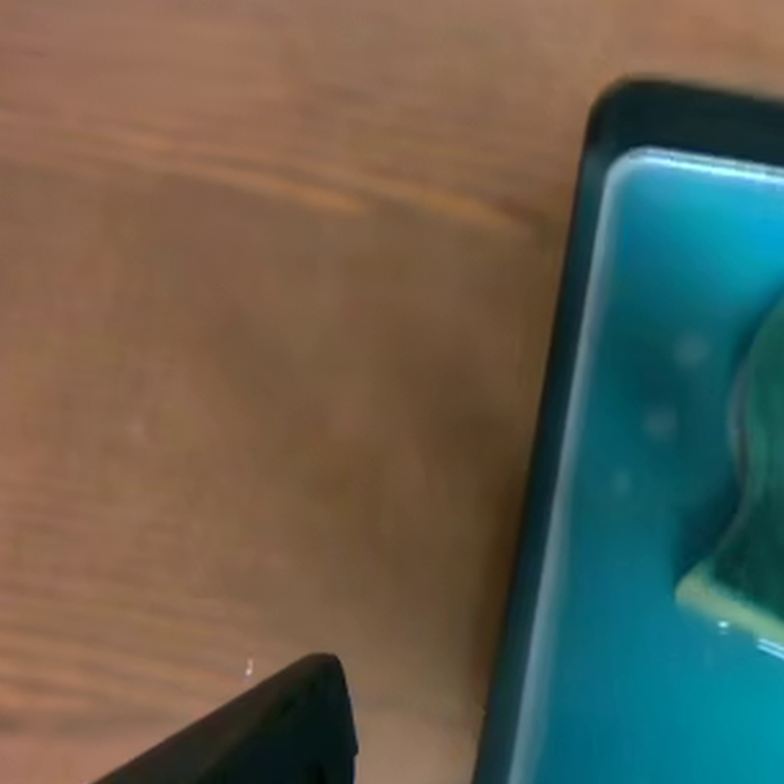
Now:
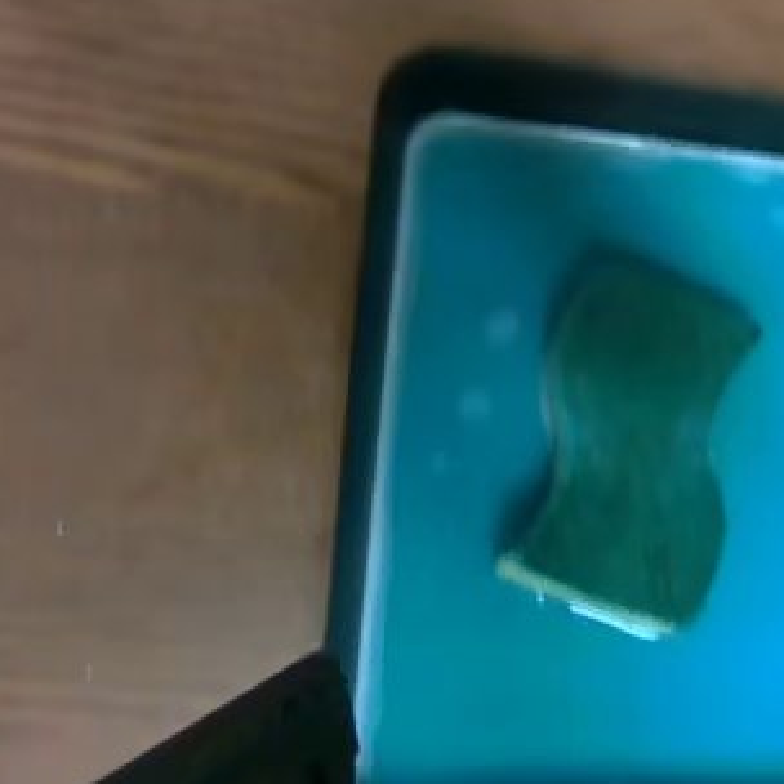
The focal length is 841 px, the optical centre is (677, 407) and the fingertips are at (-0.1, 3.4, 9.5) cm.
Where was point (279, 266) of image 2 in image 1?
[475, 284]
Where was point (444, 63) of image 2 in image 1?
[653, 90]
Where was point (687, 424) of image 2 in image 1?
out of view
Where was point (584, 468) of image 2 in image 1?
[777, 483]
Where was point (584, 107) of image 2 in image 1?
out of view
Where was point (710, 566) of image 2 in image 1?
out of view
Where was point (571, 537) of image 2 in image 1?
[764, 553]
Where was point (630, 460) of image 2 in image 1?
out of view
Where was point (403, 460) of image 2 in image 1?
[585, 472]
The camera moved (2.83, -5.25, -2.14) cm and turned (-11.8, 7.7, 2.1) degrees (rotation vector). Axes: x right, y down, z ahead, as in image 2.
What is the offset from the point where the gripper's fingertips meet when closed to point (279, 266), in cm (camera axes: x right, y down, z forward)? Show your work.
Same point in image 1: (475, 284)
Lens distortion: small
Corrected for the turn = (475, 284) rotated by (11.8, -7.7, -2.1) degrees = (327, 99)
Parallax in y = 99 - 266 = -167 px
Pixels from centre = 99 - 407 = -308 px
Depth = (focal length * move down - pixels from centre * move ahead) / parallax = (841 * (-5.25) - (-308) * (-2.14)) / (-167) = (-4415.25 - 659.12) / (-167) = -5074.37 / (-167) = 30.4 cm
Right of the camera = (x - centre x) * depth / focal length = (279 - 677) * 30.4 / 841 = -14.4 cm
Down from the camera = (y - centre y) * depth / focal length = (266 - 407) * 30.4 / 841 = -5.1 cm
From the fingertips = (right, down, depth) - fingertips = (-14.4, -5.1, 30.4) - (-0.1, 3.4, 9.5) = (-14.3, -8.5, 20.9) cm
Would closing now pinch that exact spot? no
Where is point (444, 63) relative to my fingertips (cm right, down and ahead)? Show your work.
Same point in image 1: (653, 90)
Lens distortion: small
Corrected for the turn = (653, 90) rotated by (11.8, -7.7, -2.1) degrees = (513, -131)
Parallax in y = -131 - 63 = -194 px
Pixels from centre = -131 - 407 = -538 px
Depth = (focal length * move down - pixels from centre * move ahead) / parallax = (841 * (-5.25) - (-538) * (-2.14)) / (-194) = (-4415.25 - 1151.32) / (-194) = -5566.57 / (-194) = 28.7 cm
Right of the camera = (x - centre x) * depth / focal length = (444 - 677) * 28.7 / 841 = -8.0 cm
Down from the camera = (y - centre y) * depth / focal length = (63 - 407) * 28.7 / 841 = -11.7 cm
From the fingertips = (right, down, depth) - fingertips = (-8.0, -11.7, 28.7) - (-0.1, 3.4, 9.5) = (-7.9, -15.1, 19.2) cm
Would closing now pinch that exact spot? no
